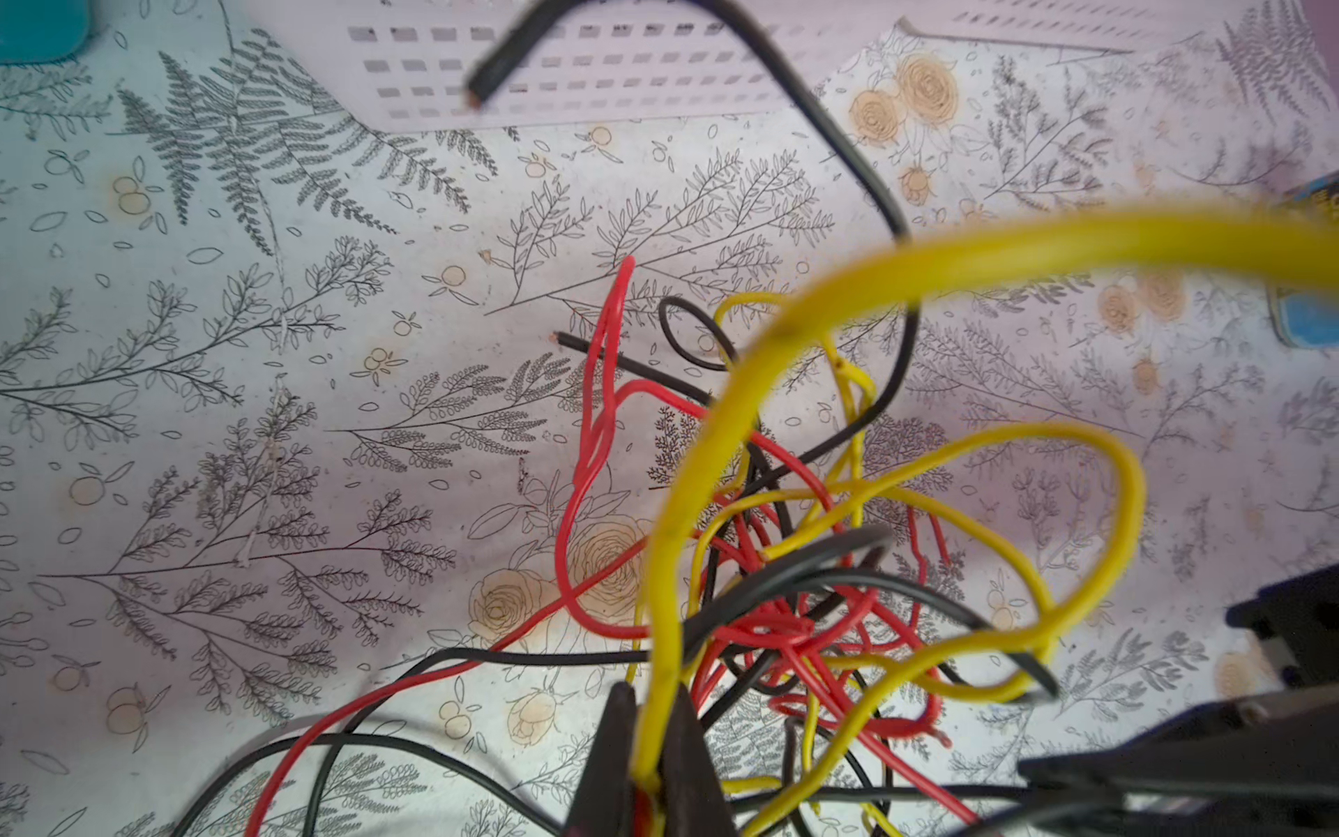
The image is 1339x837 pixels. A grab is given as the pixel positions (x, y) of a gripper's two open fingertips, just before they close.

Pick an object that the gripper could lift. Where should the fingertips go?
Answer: [[973, 406], [981, 473]]

